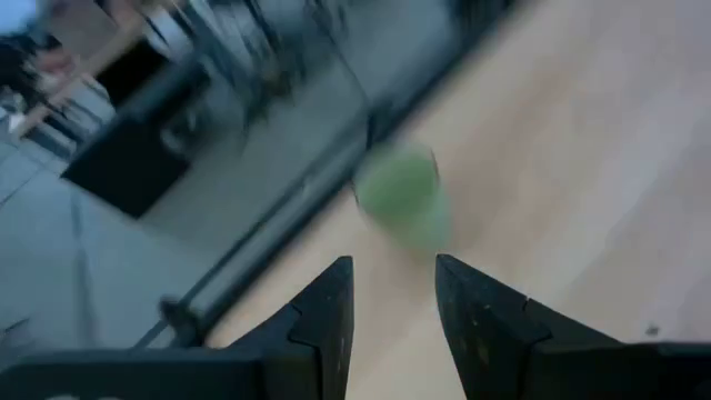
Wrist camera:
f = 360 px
Estimate the extra distance from the camera to the surface at (84, 331) compared with the cup located at (402, 199). Measure in metres. Answer in JSON.
Answer: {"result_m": 1.79}
Where along the depth axis is the surface at (661, 66), counting from the camera? Measure in metres. Answer in JSON.
Answer: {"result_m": 0.38}
Estimate the distance between the camera and the surface at (41, 75). Measure in metres. Answer in JSON.
Answer: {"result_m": 1.84}
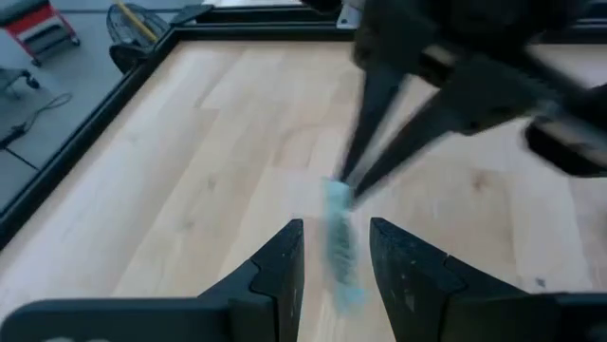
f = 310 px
Estimate the extra distance from the camera to the surface at (60, 101) compared with the surface at (174, 185). Measure in metres. Answer in JSON.
Answer: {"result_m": 1.80}
Where along the depth axis is the surface at (160, 233), counting from the camera? Measure in metres. Answer in JSON.
Answer: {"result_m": 0.31}
Estimate the distance between the camera and the surface at (478, 103). Measure in metres. Answer in JSON.
Answer: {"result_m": 0.11}
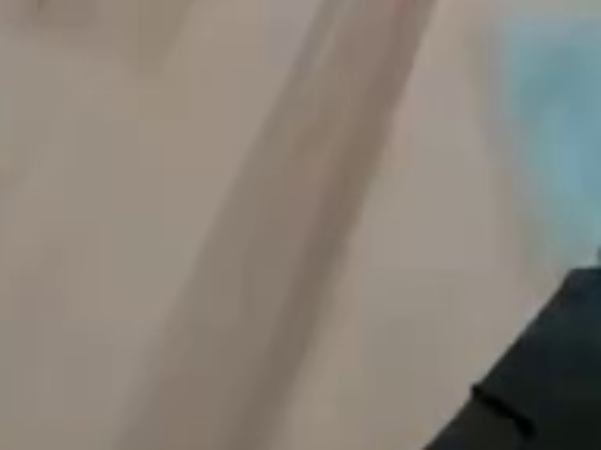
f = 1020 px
Where along the depth axis is the surface at (590, 314), counting from the camera? Measure in metres. Answer in JSON.
Answer: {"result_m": 0.09}
Estimate the distance between the camera and the surface at (486, 114). Measure in metres. Answer in JSON.
Answer: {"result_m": 0.20}
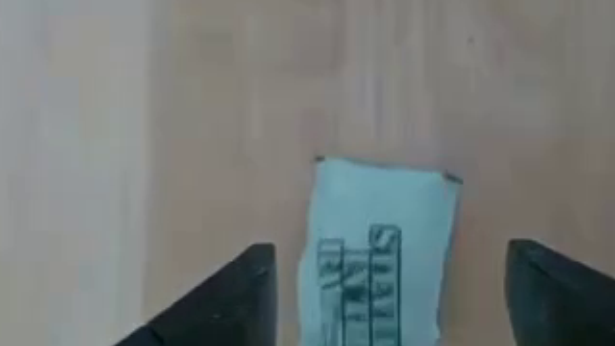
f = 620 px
Where along the depth axis is the sachets located at (369, 291), counting from the camera? Measure in metres. Answer in JSON.
Answer: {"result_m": 0.13}
Estimate the distance between the camera and the surface at (373, 18). Measure in metres. Answer in JSON.
Answer: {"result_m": 0.13}
